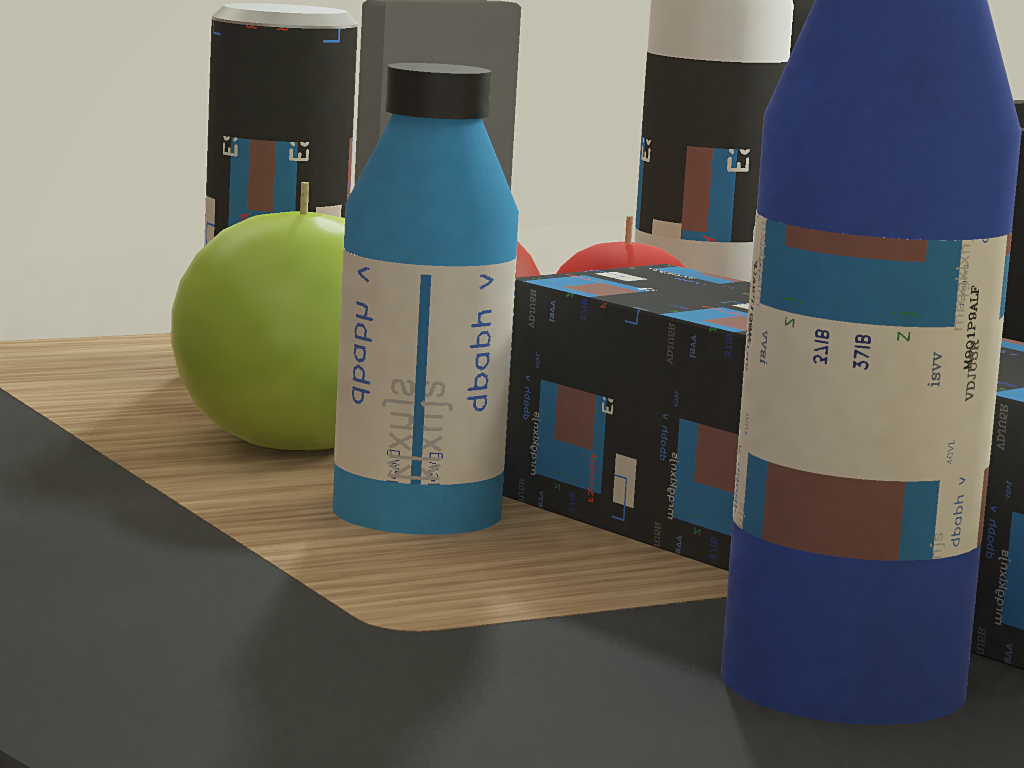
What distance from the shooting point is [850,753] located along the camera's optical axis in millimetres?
575

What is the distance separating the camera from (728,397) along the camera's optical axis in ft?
2.32

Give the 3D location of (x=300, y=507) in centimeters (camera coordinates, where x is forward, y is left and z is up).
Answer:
(75.7, 6.3, -3.7)

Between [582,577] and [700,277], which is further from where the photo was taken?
[700,277]

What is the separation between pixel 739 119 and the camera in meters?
1.05

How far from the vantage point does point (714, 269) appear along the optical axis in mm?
1061

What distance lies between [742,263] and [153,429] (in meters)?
0.32

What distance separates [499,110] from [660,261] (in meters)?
1.82

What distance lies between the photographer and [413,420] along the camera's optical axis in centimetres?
72.8

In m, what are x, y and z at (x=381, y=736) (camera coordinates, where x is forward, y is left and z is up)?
(0.568, 0.029, -0.079)

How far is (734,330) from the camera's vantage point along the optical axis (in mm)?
707

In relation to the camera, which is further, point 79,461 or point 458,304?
point 79,461

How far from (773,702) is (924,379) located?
3.38 inches

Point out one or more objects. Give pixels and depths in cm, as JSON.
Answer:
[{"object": "bottle", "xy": [426, 314], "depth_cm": 72.2}]

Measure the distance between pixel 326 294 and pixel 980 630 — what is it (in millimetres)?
243

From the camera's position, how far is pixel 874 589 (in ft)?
1.93

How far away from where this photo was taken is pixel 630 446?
73.9cm

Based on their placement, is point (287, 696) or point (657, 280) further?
point (657, 280)
